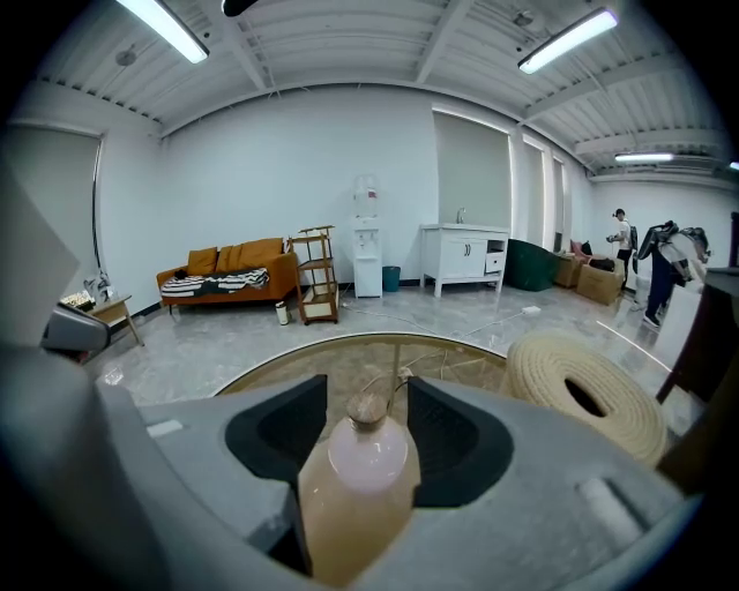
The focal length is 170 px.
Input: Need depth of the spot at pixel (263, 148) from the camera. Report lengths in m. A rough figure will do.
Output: It's about 1.58 meters away.
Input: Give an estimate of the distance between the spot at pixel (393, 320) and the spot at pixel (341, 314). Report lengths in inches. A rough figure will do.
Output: About 18 inches apart.
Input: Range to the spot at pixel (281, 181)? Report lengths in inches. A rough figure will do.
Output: Around 69 inches.
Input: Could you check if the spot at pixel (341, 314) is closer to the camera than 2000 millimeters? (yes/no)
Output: yes
